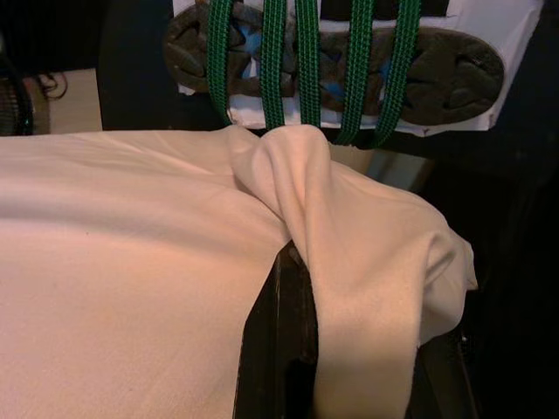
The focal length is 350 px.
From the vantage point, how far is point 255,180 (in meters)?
0.119

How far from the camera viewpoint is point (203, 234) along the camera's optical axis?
11.3 centimetres

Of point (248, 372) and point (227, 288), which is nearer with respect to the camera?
point (248, 372)

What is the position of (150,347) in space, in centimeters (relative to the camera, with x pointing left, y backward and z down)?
(3.2, -8.6, 3.5)

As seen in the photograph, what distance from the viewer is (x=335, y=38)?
25.3 cm

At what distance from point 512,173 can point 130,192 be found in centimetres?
32.6

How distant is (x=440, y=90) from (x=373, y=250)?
8.72 inches

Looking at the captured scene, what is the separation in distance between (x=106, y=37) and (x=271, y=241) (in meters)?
0.273

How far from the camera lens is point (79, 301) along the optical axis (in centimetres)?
9.4

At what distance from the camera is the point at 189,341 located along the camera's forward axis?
8.8 centimetres

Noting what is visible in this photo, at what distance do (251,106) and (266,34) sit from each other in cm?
5.4

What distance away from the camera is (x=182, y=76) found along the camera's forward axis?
278mm

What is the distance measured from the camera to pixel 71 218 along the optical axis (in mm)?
115

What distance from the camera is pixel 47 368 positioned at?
8.2cm

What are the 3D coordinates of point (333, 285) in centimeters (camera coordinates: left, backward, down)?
(-1.1, -7.2, 1.6)

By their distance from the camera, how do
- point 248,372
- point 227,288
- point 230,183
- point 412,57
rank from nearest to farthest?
point 248,372 < point 227,288 < point 230,183 < point 412,57

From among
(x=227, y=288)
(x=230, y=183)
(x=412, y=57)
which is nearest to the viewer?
(x=227, y=288)

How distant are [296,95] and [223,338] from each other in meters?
0.222

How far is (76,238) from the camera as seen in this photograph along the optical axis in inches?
4.28

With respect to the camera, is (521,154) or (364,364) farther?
(521,154)

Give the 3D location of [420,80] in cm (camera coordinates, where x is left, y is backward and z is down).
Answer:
(-10.3, -25.8, -9.1)

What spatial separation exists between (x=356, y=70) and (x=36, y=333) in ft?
0.804

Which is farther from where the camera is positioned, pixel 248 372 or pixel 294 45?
pixel 294 45
